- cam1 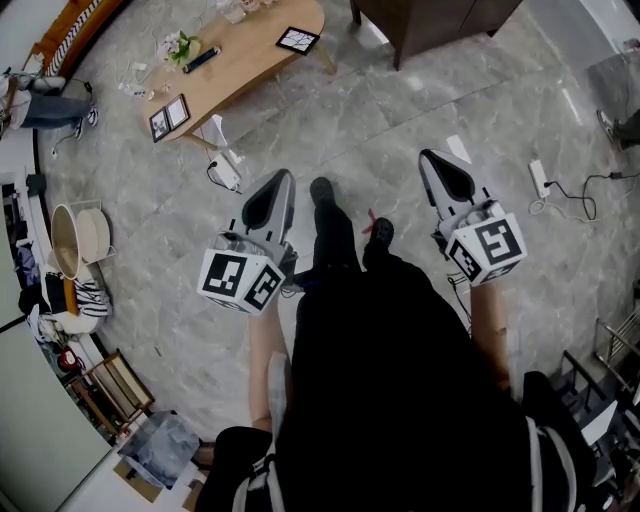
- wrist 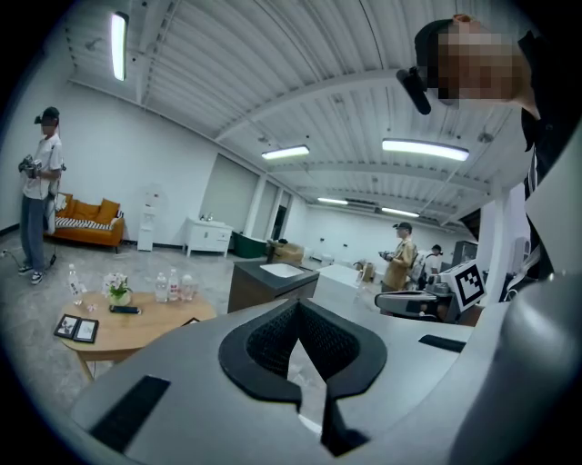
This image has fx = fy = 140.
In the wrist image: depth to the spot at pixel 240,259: 3.6 meters.
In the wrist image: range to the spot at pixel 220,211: 3.6 meters.
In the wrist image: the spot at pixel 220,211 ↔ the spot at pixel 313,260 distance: 4.2 meters.
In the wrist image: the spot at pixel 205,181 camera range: 3.0 meters.
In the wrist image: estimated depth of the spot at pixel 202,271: 2.2 meters.
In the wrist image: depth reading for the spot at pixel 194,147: 2.5 meters.
